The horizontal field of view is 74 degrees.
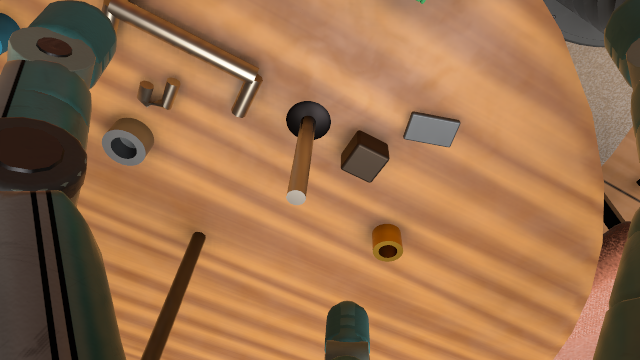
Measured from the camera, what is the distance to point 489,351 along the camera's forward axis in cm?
60.1

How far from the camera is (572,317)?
0.548 m

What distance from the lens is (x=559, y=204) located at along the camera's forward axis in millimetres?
432

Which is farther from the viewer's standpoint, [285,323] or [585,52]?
[585,52]

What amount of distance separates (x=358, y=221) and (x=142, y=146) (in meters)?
0.231

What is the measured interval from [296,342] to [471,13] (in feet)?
1.609

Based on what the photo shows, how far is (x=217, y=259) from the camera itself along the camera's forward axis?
51.6cm

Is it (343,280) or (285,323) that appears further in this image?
(285,323)

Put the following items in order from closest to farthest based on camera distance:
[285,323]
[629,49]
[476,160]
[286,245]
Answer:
[629,49], [476,160], [286,245], [285,323]

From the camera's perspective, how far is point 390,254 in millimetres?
461

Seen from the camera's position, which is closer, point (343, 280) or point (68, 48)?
point (68, 48)

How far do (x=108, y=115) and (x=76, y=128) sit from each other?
0.355 m

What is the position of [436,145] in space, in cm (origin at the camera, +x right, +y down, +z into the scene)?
(10.9, -3.2, 39.8)

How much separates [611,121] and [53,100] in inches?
54.71

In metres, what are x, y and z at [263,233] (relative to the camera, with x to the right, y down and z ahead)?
(-0.064, 0.061, 0.483)

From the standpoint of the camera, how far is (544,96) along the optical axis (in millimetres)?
361

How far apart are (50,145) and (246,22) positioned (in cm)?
29.2

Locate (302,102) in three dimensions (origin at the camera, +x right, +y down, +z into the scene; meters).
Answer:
(-0.016, -0.069, 0.378)

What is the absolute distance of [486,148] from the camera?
39.6 cm

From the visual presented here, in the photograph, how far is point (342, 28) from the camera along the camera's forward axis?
0.336 metres

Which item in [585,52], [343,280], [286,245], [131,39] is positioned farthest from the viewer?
[585,52]

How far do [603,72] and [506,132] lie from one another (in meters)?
0.924

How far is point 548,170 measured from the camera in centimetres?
40.7
